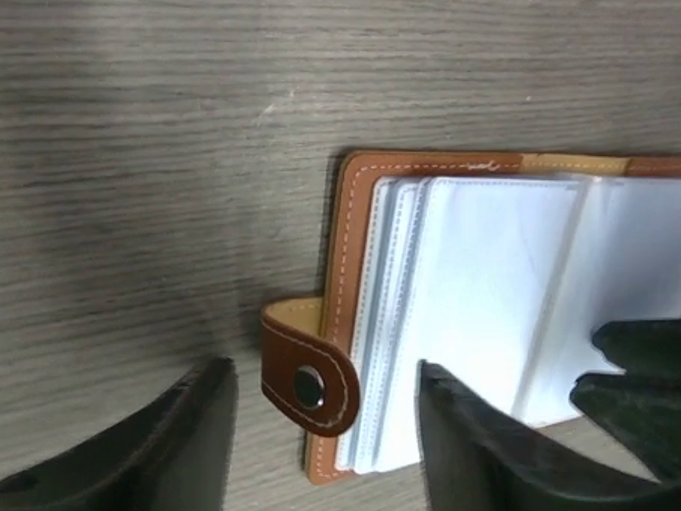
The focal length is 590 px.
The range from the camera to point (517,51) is 161 millimetres.
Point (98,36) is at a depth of 113 millimetres.
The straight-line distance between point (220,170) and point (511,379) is 123 millimetres.
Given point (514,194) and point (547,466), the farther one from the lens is point (514,194).
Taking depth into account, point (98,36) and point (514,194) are 110 millimetres apart.
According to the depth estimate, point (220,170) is 134 millimetres from the camera.
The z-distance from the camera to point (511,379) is 198 millimetres.
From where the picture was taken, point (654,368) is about 200 millimetres away.
